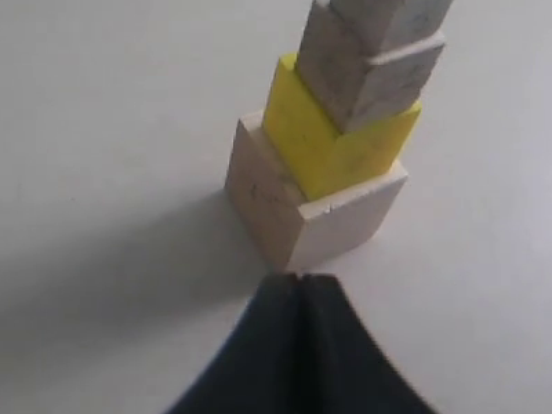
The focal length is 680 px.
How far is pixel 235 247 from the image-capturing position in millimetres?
463

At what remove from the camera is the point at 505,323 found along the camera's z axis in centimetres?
47.0

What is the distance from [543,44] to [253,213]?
366mm

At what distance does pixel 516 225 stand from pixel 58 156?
1.114 ft

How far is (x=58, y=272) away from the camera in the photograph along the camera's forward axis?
0.432m

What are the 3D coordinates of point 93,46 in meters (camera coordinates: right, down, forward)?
(-0.144, -0.127, 0.534)

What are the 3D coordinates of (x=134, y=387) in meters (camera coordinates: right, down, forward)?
(-0.080, 0.102, 0.404)

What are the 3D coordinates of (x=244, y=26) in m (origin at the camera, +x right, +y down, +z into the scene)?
(-0.027, -0.155, 0.576)

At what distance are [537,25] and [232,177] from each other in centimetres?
37.9

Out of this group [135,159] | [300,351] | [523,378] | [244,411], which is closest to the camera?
[244,411]

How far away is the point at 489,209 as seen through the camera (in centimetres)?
51.9

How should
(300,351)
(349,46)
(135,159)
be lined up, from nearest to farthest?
(300,351) → (349,46) → (135,159)

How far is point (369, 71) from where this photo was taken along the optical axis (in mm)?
310

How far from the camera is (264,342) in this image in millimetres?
93

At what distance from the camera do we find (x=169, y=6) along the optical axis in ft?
1.877

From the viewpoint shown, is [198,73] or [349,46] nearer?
[349,46]

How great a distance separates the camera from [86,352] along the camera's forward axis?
1.343 feet

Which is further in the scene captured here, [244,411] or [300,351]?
[300,351]

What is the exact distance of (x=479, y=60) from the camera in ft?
1.998

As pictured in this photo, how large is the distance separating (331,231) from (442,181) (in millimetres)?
142

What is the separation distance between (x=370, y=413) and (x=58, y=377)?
0.356 meters

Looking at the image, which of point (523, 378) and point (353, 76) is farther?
point (523, 378)

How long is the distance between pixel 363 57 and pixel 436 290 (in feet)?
0.716
